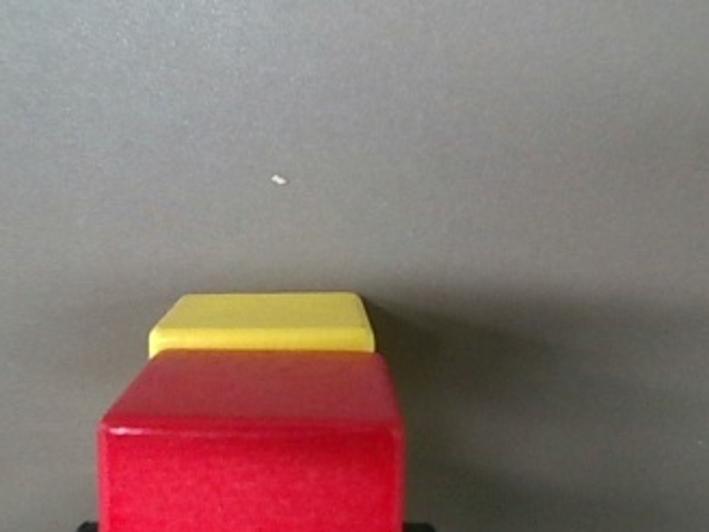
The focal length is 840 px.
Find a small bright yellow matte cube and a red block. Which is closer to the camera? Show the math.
Small bright yellow matte cube: pixel (206, 318), depth ≈ 19.2 cm
Red block: pixel (249, 468), depth ≈ 13.6 cm
Depths: 13.6 < 19.2
Closer to the camera: red block
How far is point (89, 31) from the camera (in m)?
0.218
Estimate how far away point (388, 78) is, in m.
0.217
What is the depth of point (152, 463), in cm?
13.5
